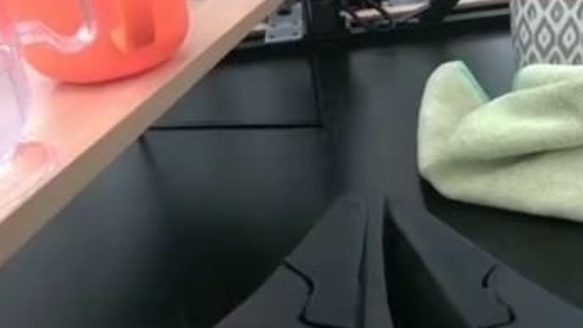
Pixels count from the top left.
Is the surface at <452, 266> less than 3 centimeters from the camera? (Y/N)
N.
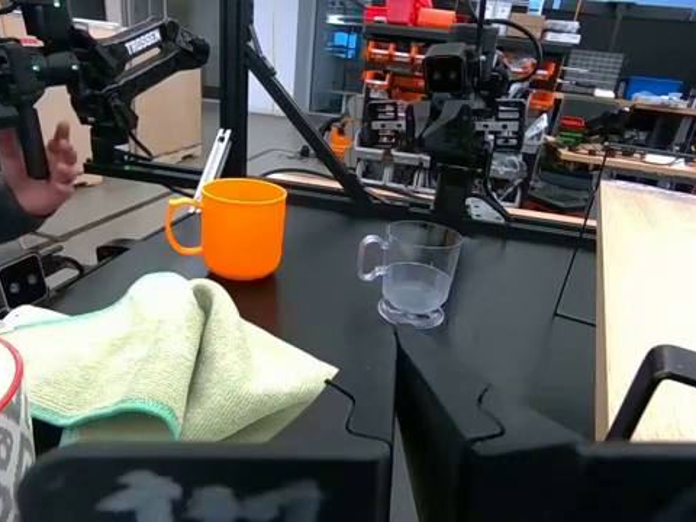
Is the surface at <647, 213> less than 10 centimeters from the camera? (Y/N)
N.
